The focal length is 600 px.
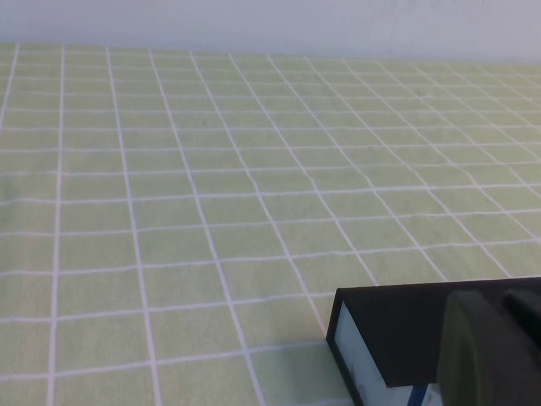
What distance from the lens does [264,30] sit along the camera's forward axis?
743 mm

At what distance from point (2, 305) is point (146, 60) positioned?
426mm

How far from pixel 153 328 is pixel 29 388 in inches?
2.67

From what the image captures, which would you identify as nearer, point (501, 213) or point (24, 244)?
point (24, 244)

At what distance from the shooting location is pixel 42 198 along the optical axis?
42.1 centimetres

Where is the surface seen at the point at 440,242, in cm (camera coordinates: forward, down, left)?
(42.8, 2.8, -12.0)

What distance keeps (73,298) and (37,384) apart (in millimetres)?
62

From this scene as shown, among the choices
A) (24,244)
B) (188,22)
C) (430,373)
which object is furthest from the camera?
(188,22)

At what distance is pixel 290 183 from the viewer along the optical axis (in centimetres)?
47.7

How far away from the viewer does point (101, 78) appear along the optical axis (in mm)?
629

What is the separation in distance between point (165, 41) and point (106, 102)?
0.181m

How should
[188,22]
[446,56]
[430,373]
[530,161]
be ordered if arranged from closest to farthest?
1. [430,373]
2. [530,161]
3. [188,22]
4. [446,56]

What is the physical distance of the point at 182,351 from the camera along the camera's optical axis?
31.1 cm

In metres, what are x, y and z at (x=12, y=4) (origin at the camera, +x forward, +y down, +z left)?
(0.667, -0.218, 0.283)

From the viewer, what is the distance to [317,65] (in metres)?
0.739

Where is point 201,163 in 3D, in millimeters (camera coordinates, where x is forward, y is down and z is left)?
(491, -32, 56)

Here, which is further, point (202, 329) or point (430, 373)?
point (202, 329)

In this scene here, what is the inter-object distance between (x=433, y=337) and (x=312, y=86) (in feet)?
1.443

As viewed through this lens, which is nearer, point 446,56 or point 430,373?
point 430,373

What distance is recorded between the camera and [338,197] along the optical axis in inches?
18.38

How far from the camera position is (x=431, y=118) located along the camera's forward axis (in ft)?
2.063

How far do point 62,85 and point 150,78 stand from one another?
9.1cm

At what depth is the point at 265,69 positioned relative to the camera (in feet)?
2.322
